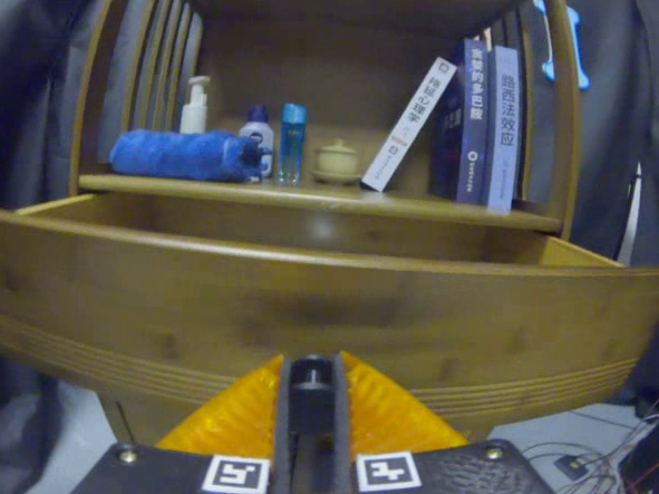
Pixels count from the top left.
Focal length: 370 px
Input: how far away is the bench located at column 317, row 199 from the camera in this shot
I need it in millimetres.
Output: Estimated at 336 mm.
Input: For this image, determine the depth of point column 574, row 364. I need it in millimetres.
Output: 184 mm, roughly.
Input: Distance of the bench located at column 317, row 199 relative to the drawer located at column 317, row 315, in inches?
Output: roughly 7.3 in
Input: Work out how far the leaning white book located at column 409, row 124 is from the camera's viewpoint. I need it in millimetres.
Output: Somewhere near 496 mm.
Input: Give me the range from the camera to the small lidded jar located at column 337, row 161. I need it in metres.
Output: 0.568 m or so.
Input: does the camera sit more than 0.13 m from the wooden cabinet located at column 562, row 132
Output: Yes.
